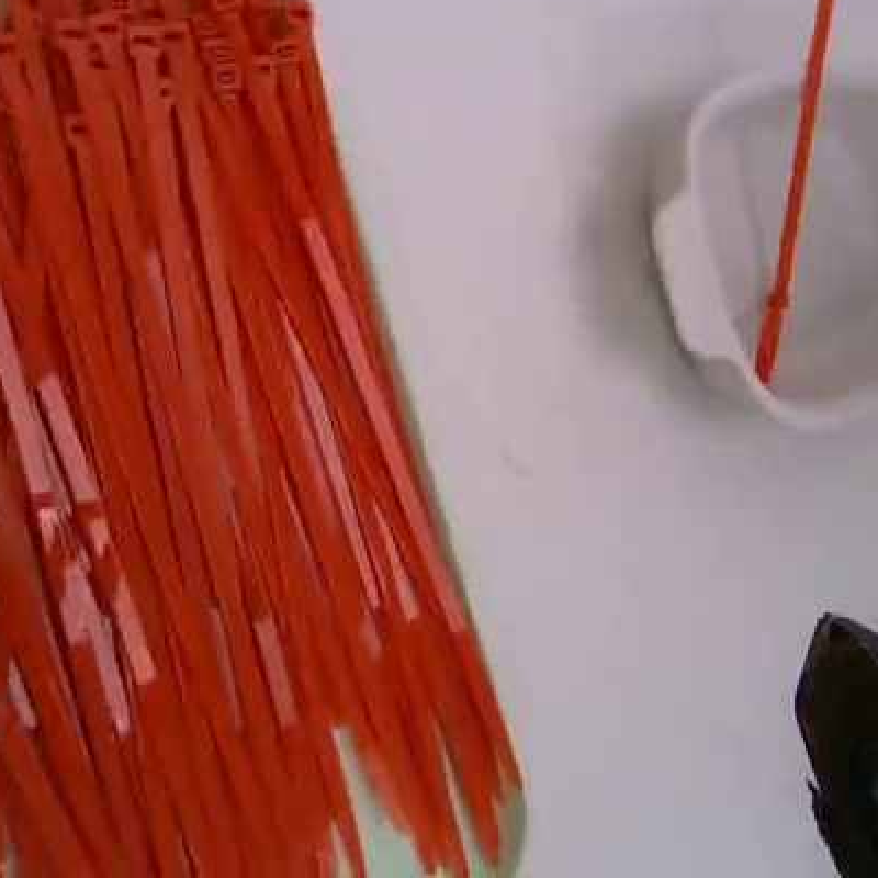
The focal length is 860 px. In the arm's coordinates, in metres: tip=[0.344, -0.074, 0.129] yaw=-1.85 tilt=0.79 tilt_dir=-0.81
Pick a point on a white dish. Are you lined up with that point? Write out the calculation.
White dish: pixel (677, 244)
Spot straight below the gripper: (119, 595)
Gap right in the picture ≈ 0.182 m
Gap up in the picture ≈ 0.116 m
Picture right, in the arm's axes = (cos(yaw), sin(yaw)) = (cos(-1.85), sin(-1.85)) = (-0.276, -0.961)
Picture up, in the arm's axes = (-sin(yaw), cos(yaw)) = (0.961, -0.276)
Move = gap right × picture right + gap up × picture up = 0.182 × (-0.276, -0.961) + 0.116 × (0.961, -0.276) = (0.061, -0.207) m
New position = tip + move = (0.344, -0.074) + (0.061, -0.207) = (0.405, -0.281) m
Length of the move = √(0.061² + (-0.207)²) = 0.216 m
Lined up (within 0.02 m)? 0.216 ≥ 0.02, so no
